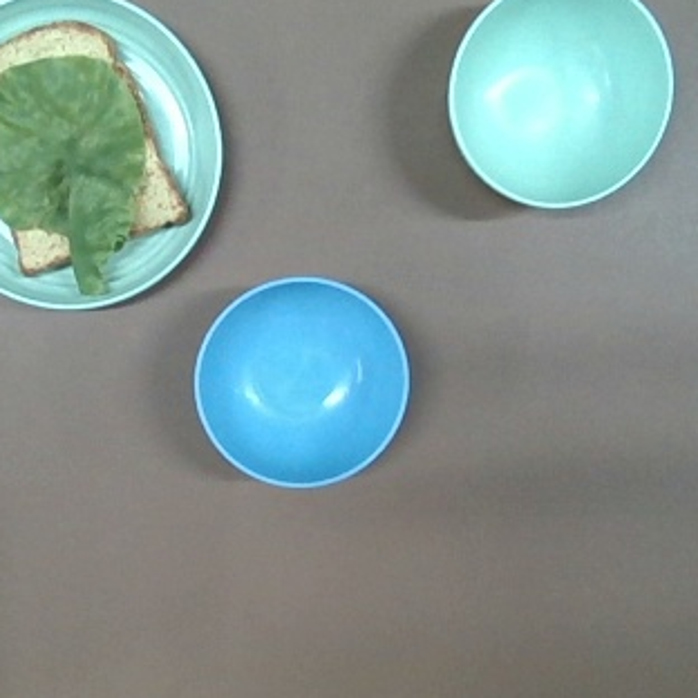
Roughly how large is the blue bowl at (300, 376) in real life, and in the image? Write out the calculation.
Real size ~ 13.6 cm
Edge pixels: (195, 382), (408, 382)
Size in the image = 408 - 195 = 213 px
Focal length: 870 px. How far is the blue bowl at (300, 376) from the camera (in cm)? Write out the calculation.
Distance from the camera = focal length * real size / size in the image = 870 * 13.6 / 213 = 55.5 cm
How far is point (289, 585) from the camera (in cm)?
63.3
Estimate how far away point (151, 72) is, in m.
0.56
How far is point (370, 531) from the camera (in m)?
0.62
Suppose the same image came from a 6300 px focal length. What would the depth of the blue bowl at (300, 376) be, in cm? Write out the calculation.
Distance from the camera = focal length * real size / size in the image = 6300 * 13.6 / 213 = 402.3 cm
